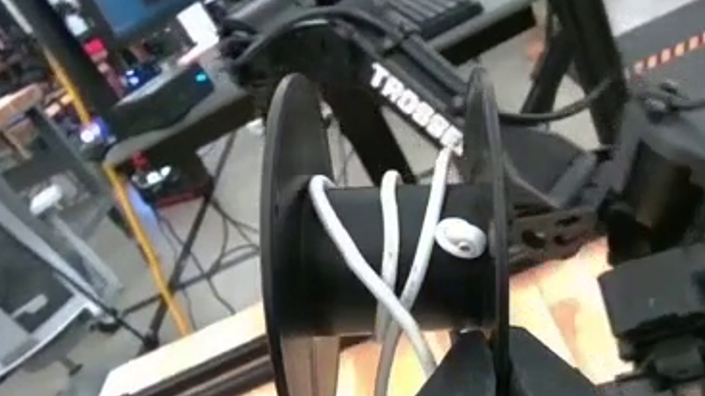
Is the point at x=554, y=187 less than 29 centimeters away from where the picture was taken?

no

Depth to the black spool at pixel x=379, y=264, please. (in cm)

11.9 centimeters

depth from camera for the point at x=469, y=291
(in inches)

4.6 inches

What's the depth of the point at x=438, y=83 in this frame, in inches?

16.4 inches

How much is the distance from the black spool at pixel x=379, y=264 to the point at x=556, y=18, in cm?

52.4 centimeters

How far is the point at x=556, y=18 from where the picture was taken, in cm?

57.5 centimeters

